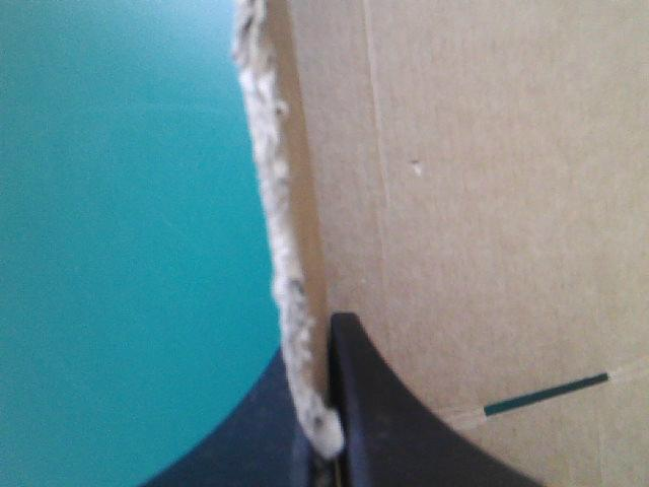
**Question:** please estimate depth for the spot at pixel (301, 433)
**Answer:** about 72 millimeters

**Question:** Is it the spot at pixel (291, 463) or the spot at pixel (199, 52) that's farther from the camera?
**Answer:** the spot at pixel (199, 52)

**Question:** quick check: the spot at pixel (340, 352) or the spot at pixel (15, 258) closer to cam?
**Answer:** the spot at pixel (340, 352)

**Question:** What's the z-distance of the spot at pixel (120, 253) from the camera?
**Answer:** about 360 millimeters

**Question:** Is the spot at pixel (35, 18) at less than 600 millimeters from the camera? (Y/N)
**Answer:** Y

**Question:** What's the as-the-crow-flies distance from the spot at pixel (120, 253) to the spot at pixel (340, 352)?
**Answer:** about 302 millimeters

